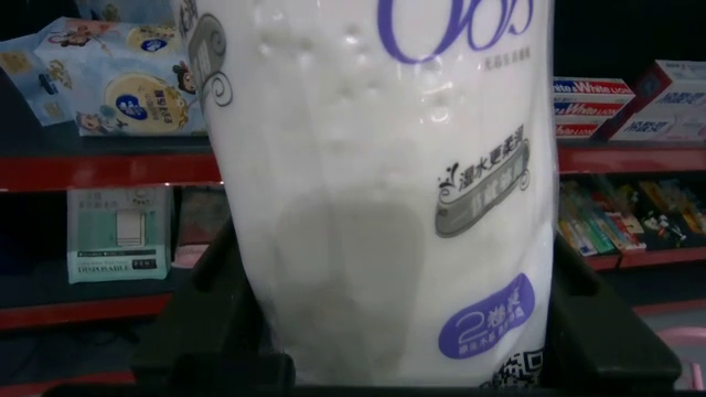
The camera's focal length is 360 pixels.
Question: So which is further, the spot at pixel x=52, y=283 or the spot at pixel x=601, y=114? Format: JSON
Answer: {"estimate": "spot at pixel x=52, y=283"}

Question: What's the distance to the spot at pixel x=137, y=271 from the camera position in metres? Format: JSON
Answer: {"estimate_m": 0.726}

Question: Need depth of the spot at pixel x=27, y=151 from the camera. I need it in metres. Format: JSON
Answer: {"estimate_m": 0.396}

